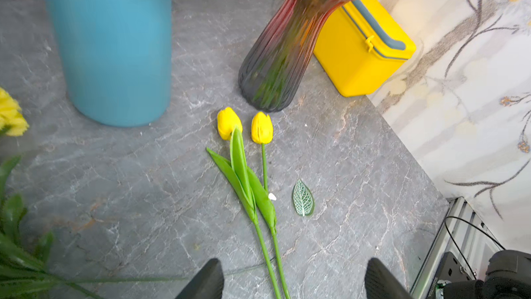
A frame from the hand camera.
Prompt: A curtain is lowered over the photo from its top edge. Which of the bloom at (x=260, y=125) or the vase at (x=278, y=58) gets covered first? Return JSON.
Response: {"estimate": "the vase"}

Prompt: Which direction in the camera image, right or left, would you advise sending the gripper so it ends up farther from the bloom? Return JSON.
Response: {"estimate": "right"}

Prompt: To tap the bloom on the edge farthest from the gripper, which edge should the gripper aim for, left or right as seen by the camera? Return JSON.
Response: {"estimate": "left"}

